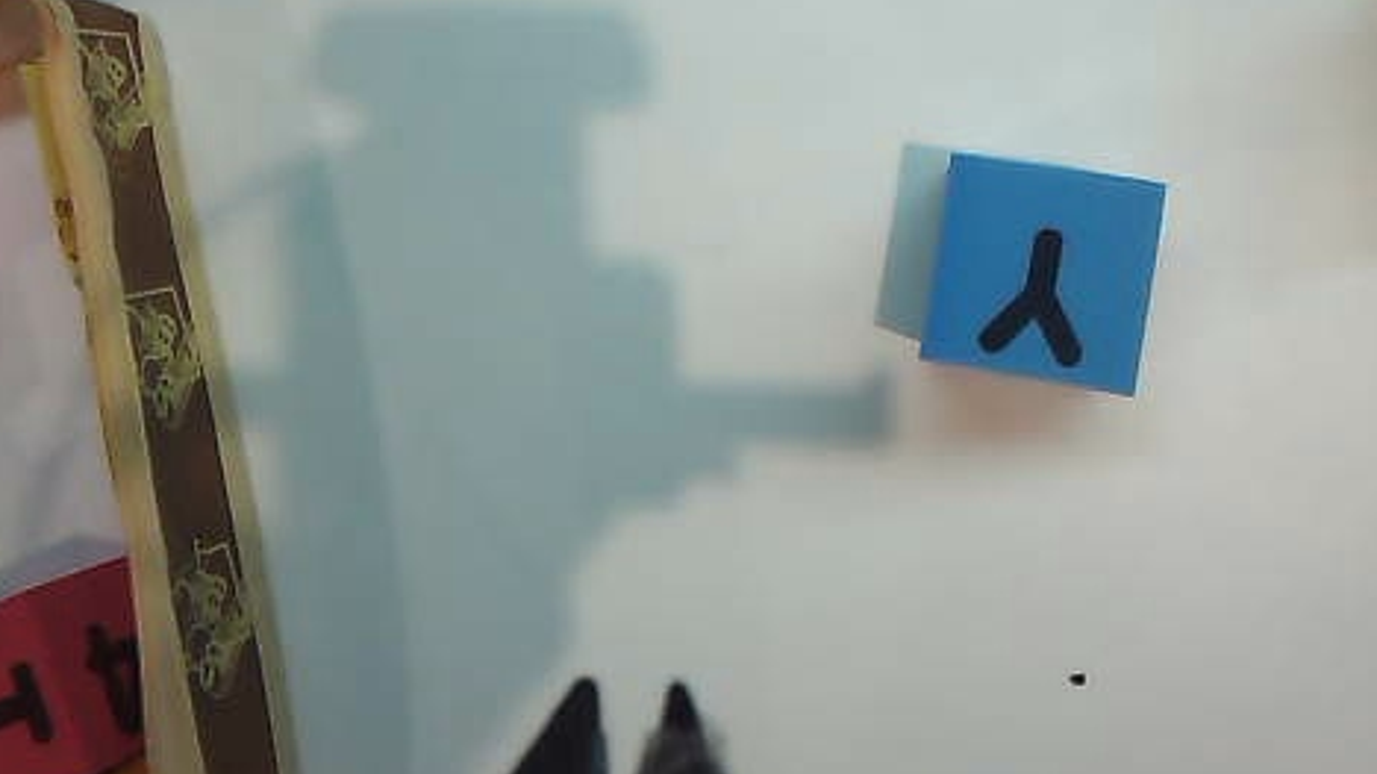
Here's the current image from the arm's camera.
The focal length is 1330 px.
If the photo were flipped vertically, which side would the blue block located at (x=1048, y=248) be on, right or left? -> right
If air were blown at the blue block located at (x=1048, y=248) from the photo's middle outward, which way would the blue block located at (x=1048, y=248) be pushed, right or left? -> right
